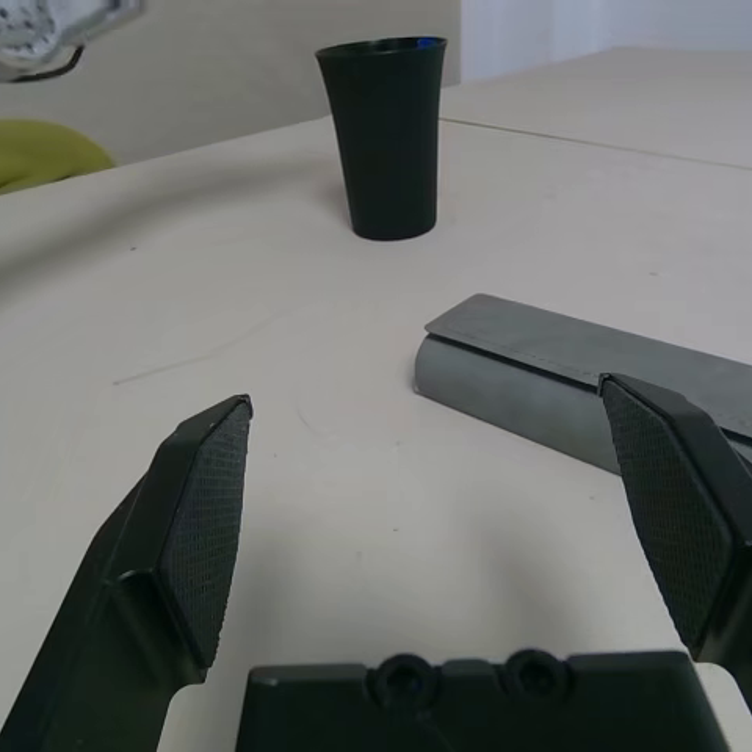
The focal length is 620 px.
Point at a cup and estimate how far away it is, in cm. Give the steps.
Position in the image: (381, 82)
Edge pixels: (381, 39), (381, 240)
Size in the image = 240 − 39 = 201 px
True size ≈ 11.6 cm
Depth = focal length × true size ÷ size in the image = 620 × 11.6 ÷ 201 = 35.8 cm
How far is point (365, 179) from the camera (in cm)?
36.8
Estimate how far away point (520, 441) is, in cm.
22.1
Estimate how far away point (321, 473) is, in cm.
21.7
